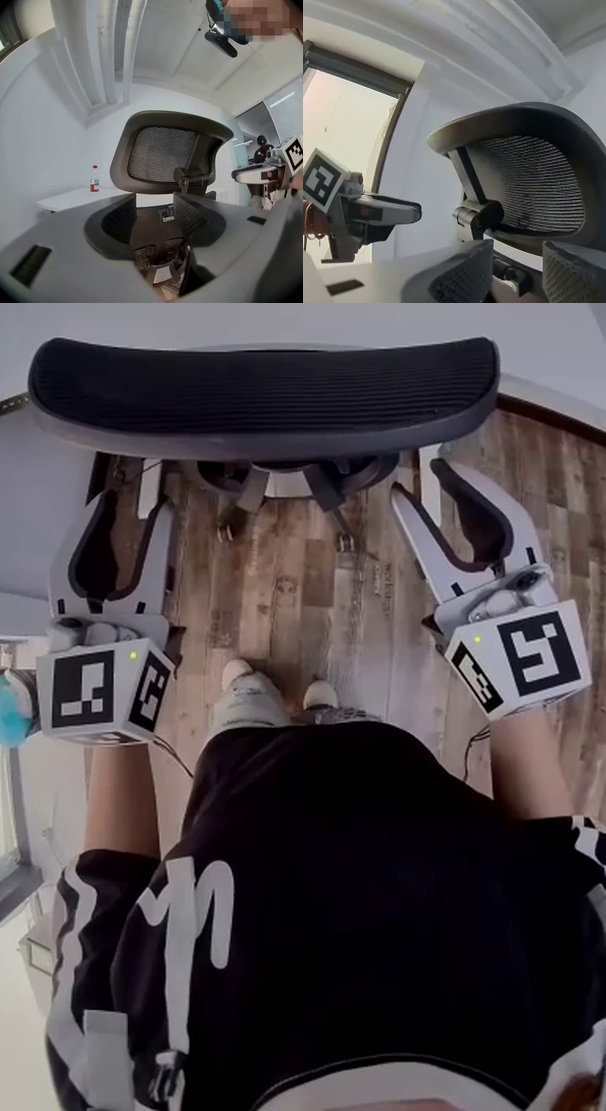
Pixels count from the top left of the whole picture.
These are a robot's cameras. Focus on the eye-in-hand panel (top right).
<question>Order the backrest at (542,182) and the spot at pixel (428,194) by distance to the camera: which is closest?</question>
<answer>the backrest at (542,182)</answer>
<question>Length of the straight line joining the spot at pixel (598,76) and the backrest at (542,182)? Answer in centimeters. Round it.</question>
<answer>132 cm</answer>
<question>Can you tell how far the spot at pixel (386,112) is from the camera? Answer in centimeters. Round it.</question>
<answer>119 cm</answer>
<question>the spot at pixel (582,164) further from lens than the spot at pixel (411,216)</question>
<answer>no</answer>
